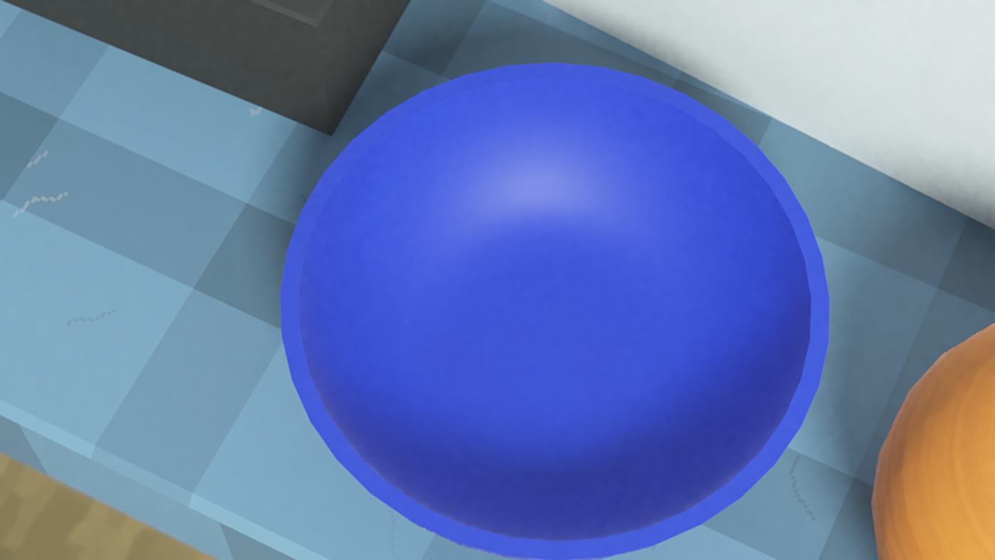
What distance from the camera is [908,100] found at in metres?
0.334

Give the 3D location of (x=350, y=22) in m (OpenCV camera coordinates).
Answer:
(-0.026, -0.046, 0.341)

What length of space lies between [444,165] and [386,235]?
0.016m

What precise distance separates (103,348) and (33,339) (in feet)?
0.041

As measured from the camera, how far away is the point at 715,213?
33.6cm

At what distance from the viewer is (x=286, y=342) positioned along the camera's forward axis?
0.311 m

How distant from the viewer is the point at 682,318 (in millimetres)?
338

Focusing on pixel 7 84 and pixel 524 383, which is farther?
pixel 7 84

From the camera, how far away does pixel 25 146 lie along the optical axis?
1.174 ft

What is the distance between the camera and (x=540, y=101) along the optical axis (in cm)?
33.7

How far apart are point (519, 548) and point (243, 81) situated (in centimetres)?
11.0

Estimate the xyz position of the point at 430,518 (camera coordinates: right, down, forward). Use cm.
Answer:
(-1.0, 3.7, 29.8)

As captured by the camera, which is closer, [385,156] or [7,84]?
[385,156]

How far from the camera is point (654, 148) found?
1.110ft

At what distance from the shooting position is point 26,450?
0.350 metres

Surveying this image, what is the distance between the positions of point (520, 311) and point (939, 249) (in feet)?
0.255

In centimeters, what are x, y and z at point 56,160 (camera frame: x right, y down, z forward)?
(-8.2, -2.2, 35.6)

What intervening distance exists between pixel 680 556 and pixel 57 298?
11.9cm

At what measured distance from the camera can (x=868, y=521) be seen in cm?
32.7

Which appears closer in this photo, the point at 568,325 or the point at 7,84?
the point at 568,325

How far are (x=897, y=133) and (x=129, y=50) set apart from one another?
14.3 cm
